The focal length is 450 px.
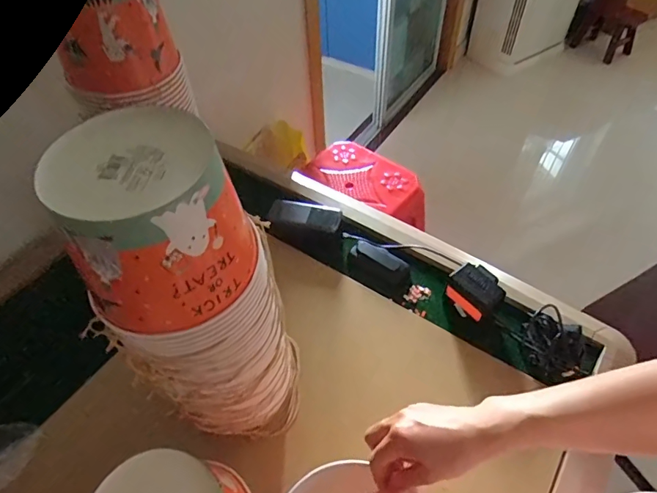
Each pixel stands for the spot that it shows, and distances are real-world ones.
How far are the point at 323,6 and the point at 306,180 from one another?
1.87m

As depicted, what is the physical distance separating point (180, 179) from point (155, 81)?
13.77 inches

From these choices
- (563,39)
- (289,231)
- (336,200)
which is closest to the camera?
(289,231)

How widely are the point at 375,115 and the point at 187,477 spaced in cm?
203.7

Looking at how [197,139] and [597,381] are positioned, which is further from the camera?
[597,381]

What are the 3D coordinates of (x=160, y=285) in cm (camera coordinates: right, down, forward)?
(-13.0, 3.0, 34.6)

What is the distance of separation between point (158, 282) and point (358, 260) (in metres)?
0.46

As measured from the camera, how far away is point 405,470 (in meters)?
0.43

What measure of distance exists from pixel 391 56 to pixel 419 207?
139.3 centimetres

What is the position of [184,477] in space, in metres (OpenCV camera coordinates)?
(-0.144, 0.232, 0.448)

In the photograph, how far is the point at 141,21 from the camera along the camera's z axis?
56.2 cm

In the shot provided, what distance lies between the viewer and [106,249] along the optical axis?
0.32 metres

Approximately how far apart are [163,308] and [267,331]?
150mm

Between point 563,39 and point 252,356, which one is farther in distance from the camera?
point 563,39

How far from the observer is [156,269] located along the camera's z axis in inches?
13.20

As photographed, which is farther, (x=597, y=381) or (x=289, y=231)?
(x=289, y=231)

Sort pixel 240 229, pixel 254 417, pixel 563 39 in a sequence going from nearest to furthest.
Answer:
pixel 240 229 < pixel 254 417 < pixel 563 39

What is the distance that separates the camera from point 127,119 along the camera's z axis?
0.37 m

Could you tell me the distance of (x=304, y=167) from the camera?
116.7 cm

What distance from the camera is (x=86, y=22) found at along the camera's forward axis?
531 millimetres

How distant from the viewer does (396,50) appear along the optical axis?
7.169 feet

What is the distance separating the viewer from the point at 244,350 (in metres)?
0.46

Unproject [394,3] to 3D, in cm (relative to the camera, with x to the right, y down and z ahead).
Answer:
(30.0, -110.1, 202.5)
